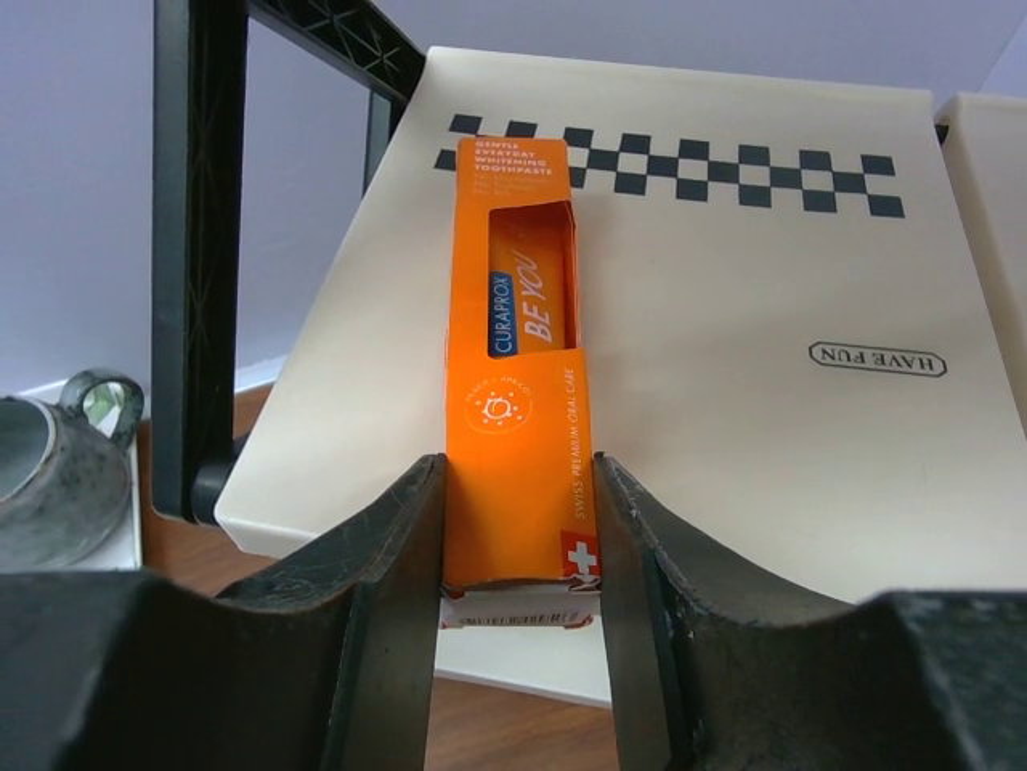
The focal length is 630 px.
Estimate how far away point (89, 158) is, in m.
0.339
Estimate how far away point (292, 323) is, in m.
0.472
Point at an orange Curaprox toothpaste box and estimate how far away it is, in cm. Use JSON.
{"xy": [522, 542], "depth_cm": 13.1}
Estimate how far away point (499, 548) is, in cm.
13.1
